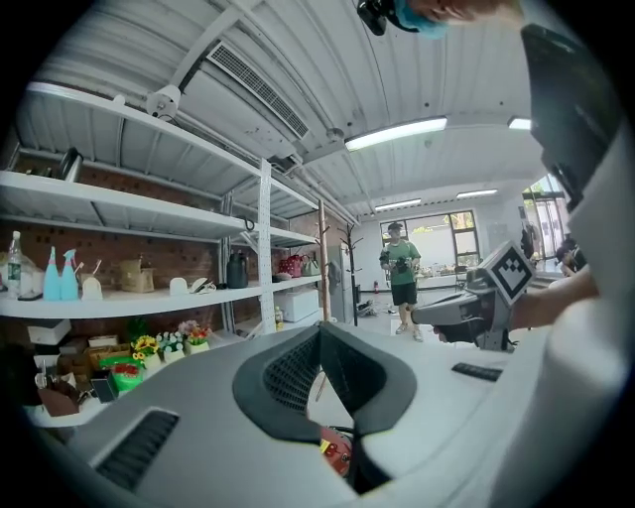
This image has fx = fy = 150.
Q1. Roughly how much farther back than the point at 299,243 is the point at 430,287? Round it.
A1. 2.6 m

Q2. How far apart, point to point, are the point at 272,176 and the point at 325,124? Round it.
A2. 1.0 m

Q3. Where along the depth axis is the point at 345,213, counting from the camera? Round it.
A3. 3.9 m

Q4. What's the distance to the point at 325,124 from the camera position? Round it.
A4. 1.5 m

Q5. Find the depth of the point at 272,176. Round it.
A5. 2.0 m

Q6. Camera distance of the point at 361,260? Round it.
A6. 5.4 m

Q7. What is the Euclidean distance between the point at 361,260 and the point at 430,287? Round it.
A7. 2.7 m

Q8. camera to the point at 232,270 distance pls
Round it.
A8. 0.8 m

